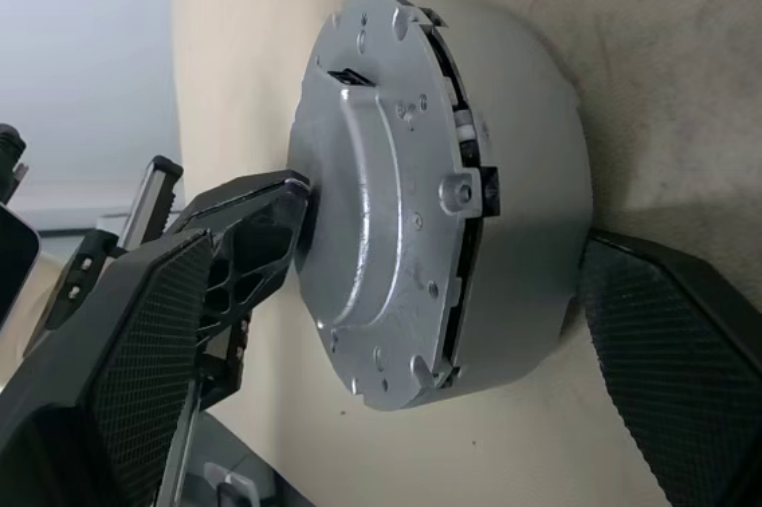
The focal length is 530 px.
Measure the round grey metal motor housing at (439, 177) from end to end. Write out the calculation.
Physical span ≈ 6.8 cm
Edges: (427, 8), (456, 395)
Apparent span = √((456 - 427)² + (395 - 8)²) = 388 px
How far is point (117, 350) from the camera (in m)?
0.062
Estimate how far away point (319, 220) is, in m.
0.128
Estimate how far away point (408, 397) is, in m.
0.094
